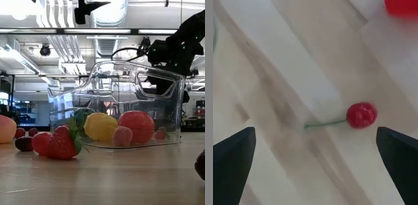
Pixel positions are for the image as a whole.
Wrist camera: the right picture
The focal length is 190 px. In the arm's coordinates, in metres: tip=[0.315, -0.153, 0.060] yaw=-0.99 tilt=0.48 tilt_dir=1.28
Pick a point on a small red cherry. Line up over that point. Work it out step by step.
Small red cherry: at (361, 115)
Spot straight below the gripper: (338, 123)
Error right in the picture ~ 0.020 m
Error up in the picture ~ 0.008 m
Picture right, in the arm's axes = (cos(yaw), sin(yaw)) = (cos(-0.99), sin(-0.99)) = (0.549, -0.836)
Picture up, in the arm's axes = (-sin(yaw), cos(yaw)) = (0.836, 0.549)
Move = error right * picture right + error up * picture up = 0.020 * (0.549, -0.836) + 0.008 * (0.836, 0.549) = (0.018, -0.012) m
Target = tip + move = (0.315, -0.153) + (0.018, -0.012) = (0.333, -0.165) m
Length of the move = sqrt(0.018**2 + (-0.012)**2) = 0.022 m
Lined up to begin with (within 0.02 m)? 0.022 >= 0.02, so no
